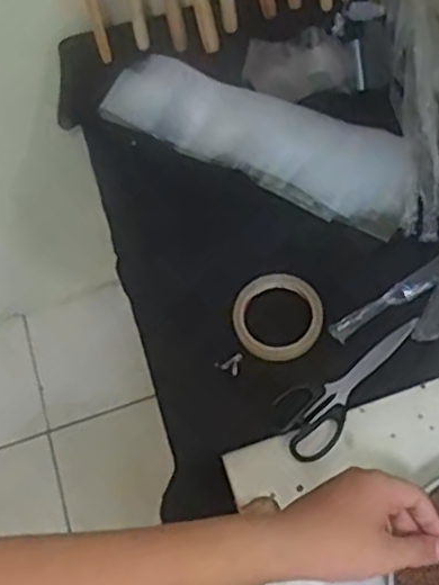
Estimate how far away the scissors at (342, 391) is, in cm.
77.0
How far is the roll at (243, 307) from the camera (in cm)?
79.8
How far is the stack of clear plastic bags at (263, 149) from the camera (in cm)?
87.1
